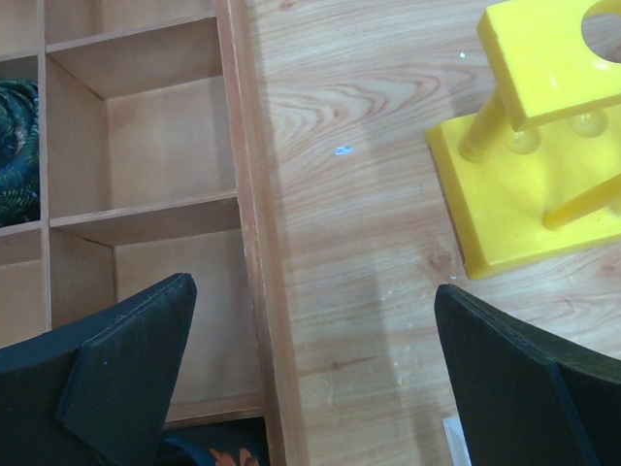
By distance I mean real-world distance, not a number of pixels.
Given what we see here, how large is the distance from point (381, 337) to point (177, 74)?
172mm

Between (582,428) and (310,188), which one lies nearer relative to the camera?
(582,428)

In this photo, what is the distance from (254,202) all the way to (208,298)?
6.6 centimetres

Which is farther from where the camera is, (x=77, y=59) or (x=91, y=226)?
(x=77, y=59)

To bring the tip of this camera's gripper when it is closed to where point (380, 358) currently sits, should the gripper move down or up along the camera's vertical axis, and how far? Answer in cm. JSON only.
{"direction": "down", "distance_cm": 3.9}

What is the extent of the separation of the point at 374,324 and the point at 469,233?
0.062 meters

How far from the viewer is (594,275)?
0.193 metres

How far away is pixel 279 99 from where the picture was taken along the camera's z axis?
228 mm

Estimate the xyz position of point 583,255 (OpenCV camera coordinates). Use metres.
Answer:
(0.130, 0.011, 0.196)

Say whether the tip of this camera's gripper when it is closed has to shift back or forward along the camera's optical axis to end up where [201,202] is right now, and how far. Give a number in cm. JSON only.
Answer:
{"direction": "forward", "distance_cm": 2.1}

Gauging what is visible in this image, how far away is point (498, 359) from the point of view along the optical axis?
0.323ft

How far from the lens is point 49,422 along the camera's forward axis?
2.82 inches

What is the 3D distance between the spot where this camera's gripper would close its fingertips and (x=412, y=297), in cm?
7.0

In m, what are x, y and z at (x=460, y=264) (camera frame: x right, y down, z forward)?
(0.072, 0.015, 0.201)

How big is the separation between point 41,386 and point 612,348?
217 millimetres

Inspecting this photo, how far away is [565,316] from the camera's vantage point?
19.1cm

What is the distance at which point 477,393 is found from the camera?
111mm

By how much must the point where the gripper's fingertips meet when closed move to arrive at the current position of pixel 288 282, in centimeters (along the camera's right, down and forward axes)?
(-1.2, 0.5, 5.8)

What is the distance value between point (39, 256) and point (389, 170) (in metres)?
0.184

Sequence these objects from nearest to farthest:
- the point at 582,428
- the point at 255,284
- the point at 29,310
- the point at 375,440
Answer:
the point at 582,428 < the point at 255,284 < the point at 375,440 < the point at 29,310

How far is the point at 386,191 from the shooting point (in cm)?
21.2

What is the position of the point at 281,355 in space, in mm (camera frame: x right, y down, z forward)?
(-11, 49, 168)

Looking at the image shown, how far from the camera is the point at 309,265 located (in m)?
0.208

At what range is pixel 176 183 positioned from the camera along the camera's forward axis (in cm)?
22.1

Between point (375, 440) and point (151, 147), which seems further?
point (151, 147)

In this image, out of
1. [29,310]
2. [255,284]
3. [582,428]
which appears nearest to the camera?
[582,428]

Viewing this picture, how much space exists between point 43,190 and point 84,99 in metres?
0.064
